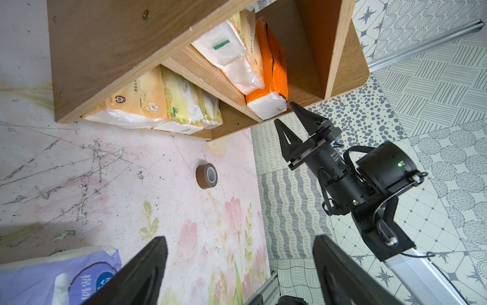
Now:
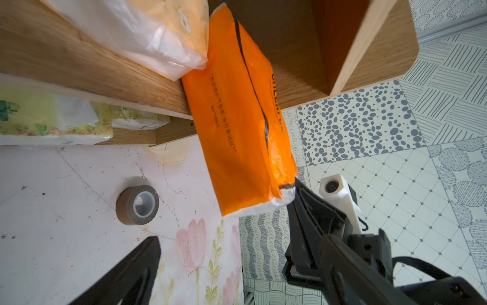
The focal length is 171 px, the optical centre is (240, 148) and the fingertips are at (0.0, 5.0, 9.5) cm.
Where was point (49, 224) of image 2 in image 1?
[173, 177]
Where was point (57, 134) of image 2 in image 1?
[188, 124]
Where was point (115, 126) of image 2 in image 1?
[203, 123]
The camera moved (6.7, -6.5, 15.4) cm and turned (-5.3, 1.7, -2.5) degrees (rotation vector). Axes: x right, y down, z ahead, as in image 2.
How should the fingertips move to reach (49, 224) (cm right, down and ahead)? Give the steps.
Match in image 1: (173, 177)
Lens distortion: small
With the camera's turn undone = (173, 177) rotated by (5.3, -1.7, 2.5) degrees = (167, 158)
Shift in x = 167 - 49 = 118 px
Pixels from centre = 167 - 240 = -73 px
Depth = (focal length · move right - pixels from centre · move ahead) / shift = (171 · 6.7 - (-73) · 15.4) / 118 = (1145.7 - (-1124.2)) / 118 = 2269.9 / 118 = 19.2 cm
Right of the camera ≈ -21.6 cm
Down from the camera ≈ 8.1 cm
Offset = (right, down, depth) - fingertips = (-21.6, 8.1, 19.2) - (0.0, 5.0, 9.5) = (-21.6, 3.1, 9.7) cm
Between the fingers? no
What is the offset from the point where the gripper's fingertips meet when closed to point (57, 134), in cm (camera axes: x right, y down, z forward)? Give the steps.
Match in image 1: (188, 124)
Lens distortion: small
With the camera's turn undone = (188, 124) rotated by (5.3, -1.7, 2.5) degrees = (183, 105)
Shift in x = 183 - 57 = 126 px
Pixels from centre = 183 - 240 = -57 px
Depth = (focal length · move right - pixels from centre · move ahead) / shift = (171 · 6.7 - (-57) · 15.4) / 126 = (1145.7 - (-877.8)) / 126 = 2023.5 / 126 = 16.1 cm
Right of the camera = (x - centre x) · depth / focal length = (57 - 240) · 16.1 / 171 = -17.2 cm
Down from the camera = (y - centre y) · depth / focal length = (134 - 148) · 16.1 / 171 = -1.3 cm
Offset = (right, down, depth) - fingertips = (-17.2, -1.3, 16.1) - (0.0, 5.0, 9.5) = (-17.2, -6.3, 6.6) cm
Between the fingers? no
